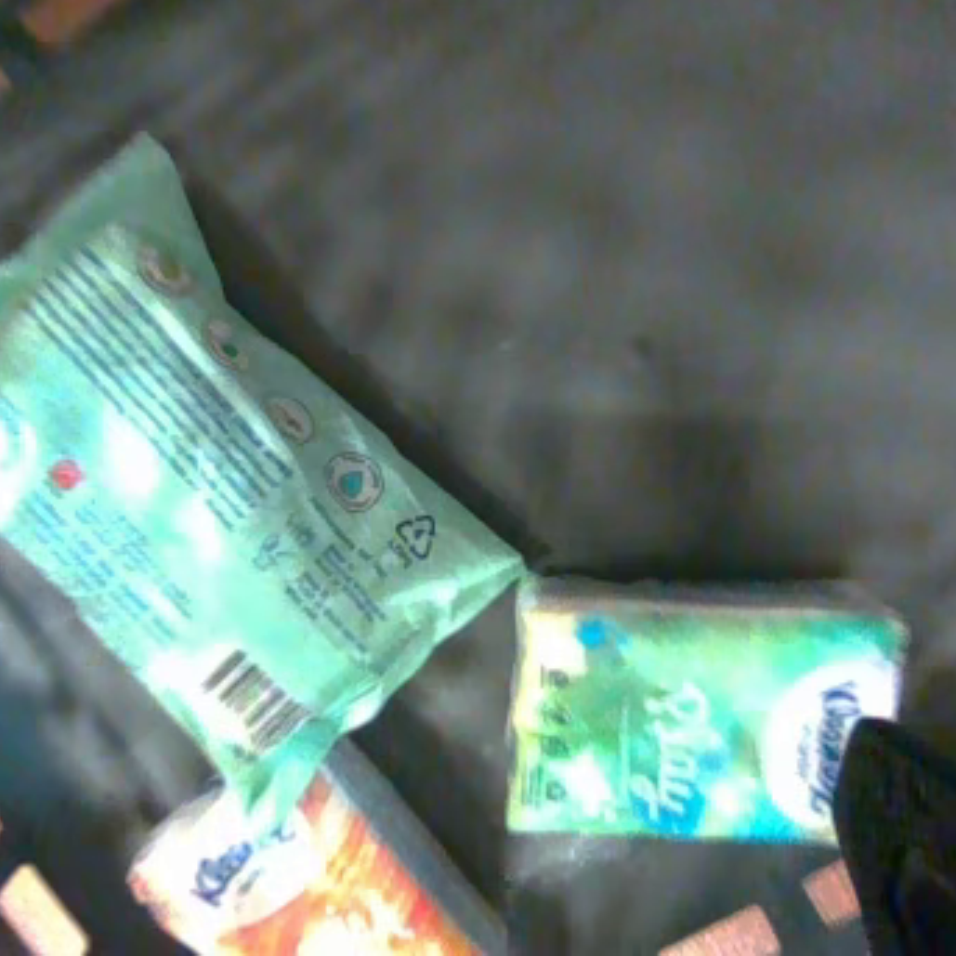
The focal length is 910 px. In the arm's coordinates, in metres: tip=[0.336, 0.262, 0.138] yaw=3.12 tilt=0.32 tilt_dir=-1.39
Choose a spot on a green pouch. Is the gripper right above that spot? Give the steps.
Green pouch: at (266, 561)
Where the gripper would land: (423, 543)
Gap right in the picture ≈ -0.031 m
Gap up in the picture ≈ -0.002 m
Picture right, in the arm's axes = (cos(yaw), sin(yaw)) = (cos(3.12), sin(3.12)) = (-1.000, 0.022)
Picture up, in the arm's axes = (-sin(yaw), cos(yaw)) = (-0.022, -1.000)
Move = gap right * picture right + gap up * picture up = -0.031 * (-1.000, 0.022) + (-0.002) * (-0.022, -1.000) = (0.031, 0.001) m
Target = tip + move = (0.336, 0.262) + (0.031, 0.001) = (0.367, 0.263) m
Distance to move = sqrt(0.031^2 + 0.001^2) = 0.031 m
Lined up (within 0.02 m)? 0.031 >= 0.02, so no
